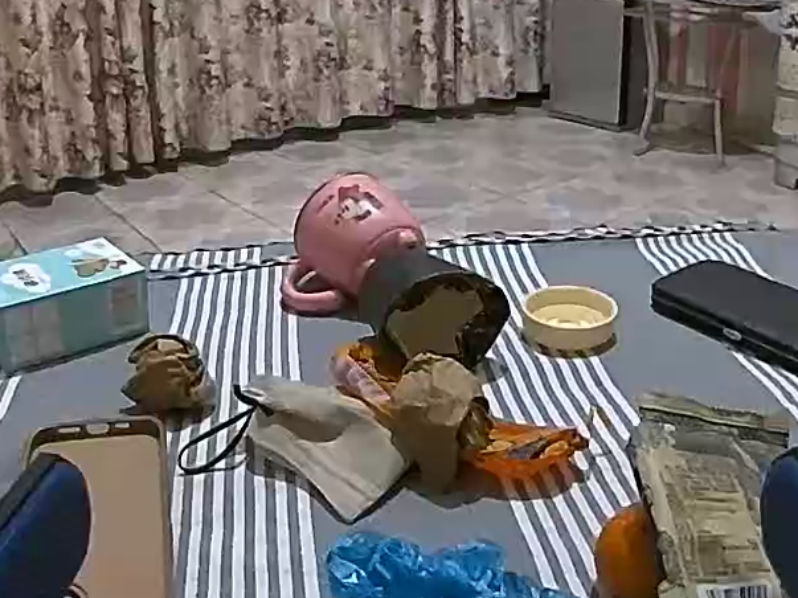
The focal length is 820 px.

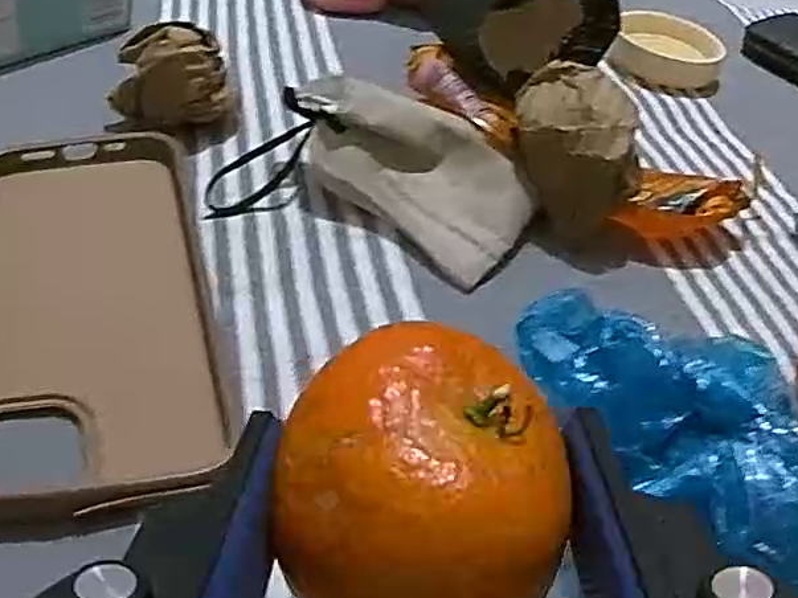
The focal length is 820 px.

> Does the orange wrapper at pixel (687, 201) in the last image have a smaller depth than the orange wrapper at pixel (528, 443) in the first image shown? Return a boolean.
True
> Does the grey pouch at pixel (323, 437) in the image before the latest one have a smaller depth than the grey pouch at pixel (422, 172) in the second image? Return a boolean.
False
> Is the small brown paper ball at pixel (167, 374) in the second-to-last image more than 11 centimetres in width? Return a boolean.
False
